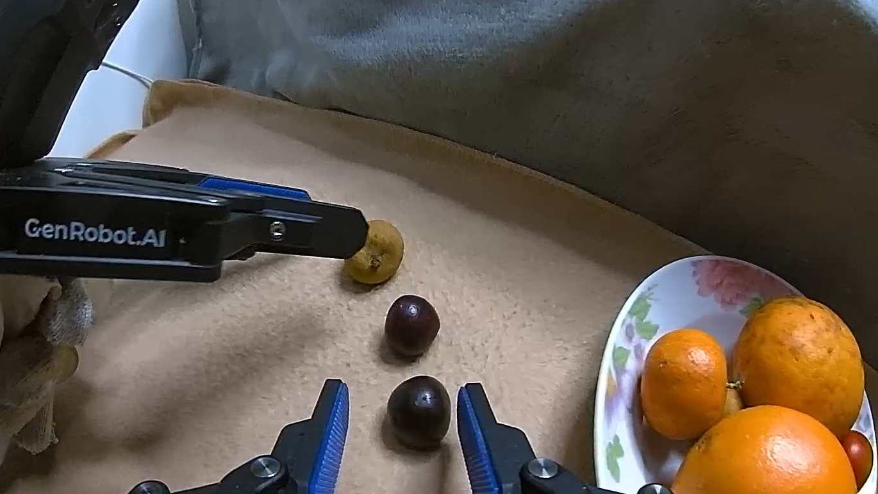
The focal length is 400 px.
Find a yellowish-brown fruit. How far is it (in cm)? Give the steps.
Pixel: (379, 257)
Edge pixels: (360, 282), (394, 226)
Size in pixels = sqrt((394 - 360)^2 + (282 - 226)^2) = 66 px
True size ≈ 2.9 cm
Distance = focal length * true size / size in pixels = 400 * 2.9 / 66 = 17.6 cm
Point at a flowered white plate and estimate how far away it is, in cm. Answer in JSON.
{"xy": [710, 295], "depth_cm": 14.0}
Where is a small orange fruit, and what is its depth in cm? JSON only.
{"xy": [685, 364], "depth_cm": 9.8}
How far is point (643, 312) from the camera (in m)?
0.132
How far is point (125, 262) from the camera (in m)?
0.072
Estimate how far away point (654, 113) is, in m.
0.131
